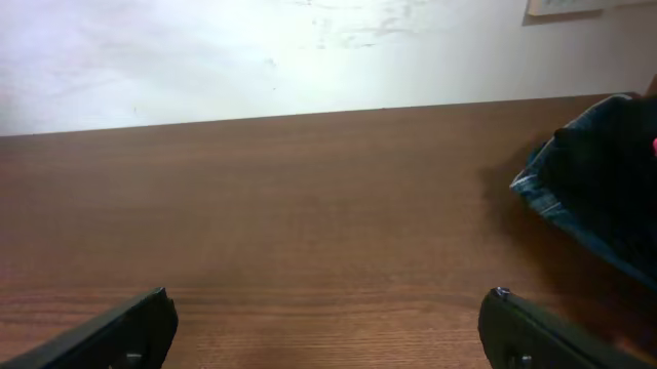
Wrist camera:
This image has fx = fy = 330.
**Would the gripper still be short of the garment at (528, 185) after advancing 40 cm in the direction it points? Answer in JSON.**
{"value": false}

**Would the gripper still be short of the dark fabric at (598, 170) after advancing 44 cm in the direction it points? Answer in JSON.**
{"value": false}

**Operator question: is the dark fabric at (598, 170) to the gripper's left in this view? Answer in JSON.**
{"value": false}

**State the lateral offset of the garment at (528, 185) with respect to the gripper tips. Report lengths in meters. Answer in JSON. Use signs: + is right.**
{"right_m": 0.199}

